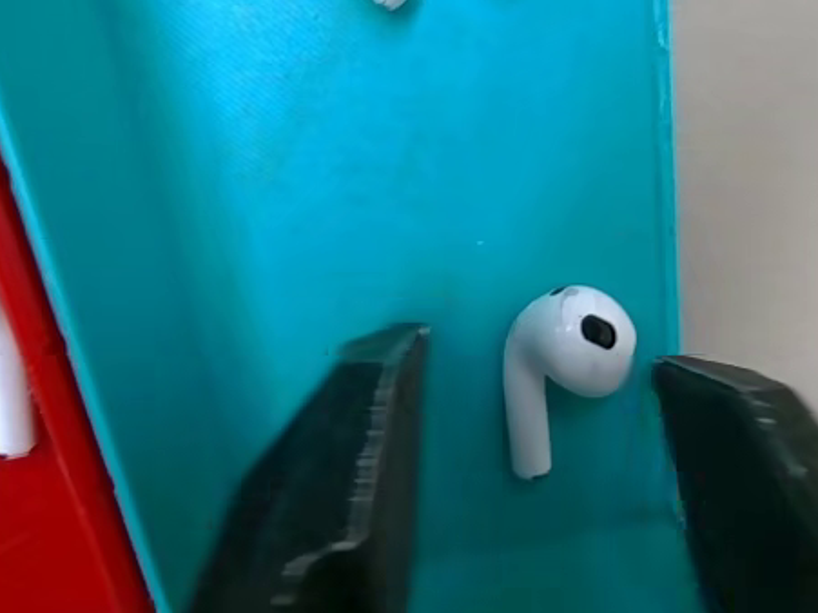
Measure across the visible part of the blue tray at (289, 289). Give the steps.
Actual span ≈ 8.1 cm
Opposite edges: (55, 302), (676, 268)
Apparent span = sqrt((676 - 55)^2 + (302 - 268)^2) = 622 px
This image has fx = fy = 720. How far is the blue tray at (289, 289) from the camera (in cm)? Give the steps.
Distance = focal length * actual span / apparent span = 720 * 8.1 / 622 = 9.4 cm
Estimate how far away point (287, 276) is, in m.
0.107
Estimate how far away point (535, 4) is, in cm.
10.1
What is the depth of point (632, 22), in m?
0.102
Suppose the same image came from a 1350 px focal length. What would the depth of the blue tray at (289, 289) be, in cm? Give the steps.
Distance = focal length * actual span / apparent span = 1350 * 8.1 / 622 = 17.6 cm
